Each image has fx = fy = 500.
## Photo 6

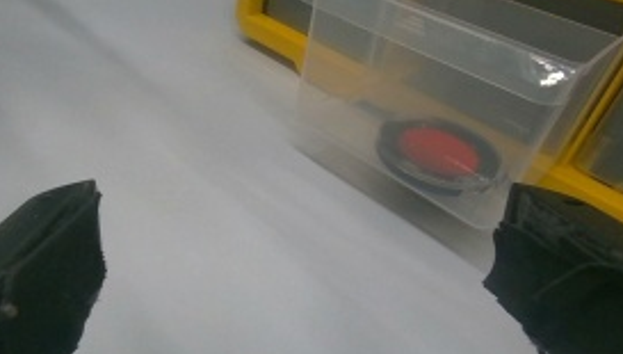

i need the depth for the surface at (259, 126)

30.3 cm

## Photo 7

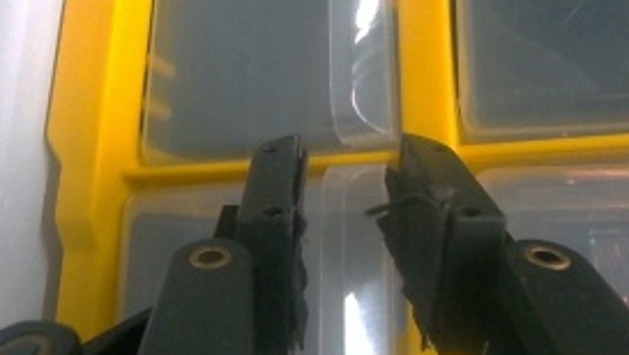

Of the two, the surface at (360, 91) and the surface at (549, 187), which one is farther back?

the surface at (360, 91)

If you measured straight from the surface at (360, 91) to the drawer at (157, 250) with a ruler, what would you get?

6.5 cm

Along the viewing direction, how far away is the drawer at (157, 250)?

12.8 cm

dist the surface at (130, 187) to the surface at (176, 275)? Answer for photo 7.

8.9 cm

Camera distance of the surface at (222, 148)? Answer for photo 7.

12.9 cm

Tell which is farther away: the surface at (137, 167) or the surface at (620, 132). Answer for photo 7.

the surface at (137, 167)

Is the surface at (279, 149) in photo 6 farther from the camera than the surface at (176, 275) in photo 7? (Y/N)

Y

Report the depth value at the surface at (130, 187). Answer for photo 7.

14.5 cm

